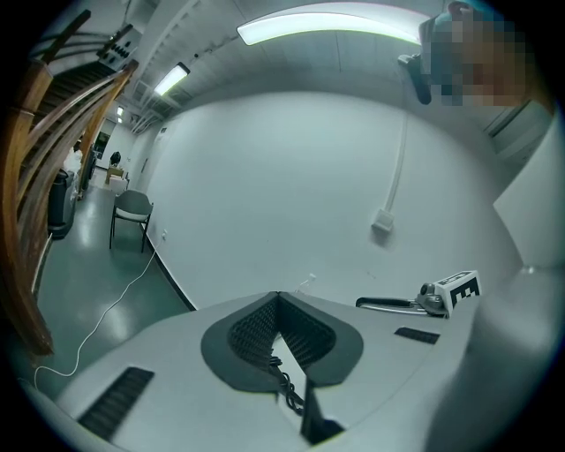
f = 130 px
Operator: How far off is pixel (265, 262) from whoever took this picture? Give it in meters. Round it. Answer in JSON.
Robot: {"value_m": 0.78}
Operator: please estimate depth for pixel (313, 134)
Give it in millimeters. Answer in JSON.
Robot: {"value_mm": 761}
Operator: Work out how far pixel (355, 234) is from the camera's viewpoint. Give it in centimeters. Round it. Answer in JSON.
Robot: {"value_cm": 63}
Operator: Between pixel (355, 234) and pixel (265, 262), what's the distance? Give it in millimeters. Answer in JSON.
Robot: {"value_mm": 529}
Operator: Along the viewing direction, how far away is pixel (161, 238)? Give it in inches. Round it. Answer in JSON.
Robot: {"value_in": 51}
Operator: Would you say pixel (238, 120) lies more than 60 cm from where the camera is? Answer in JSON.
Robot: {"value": true}
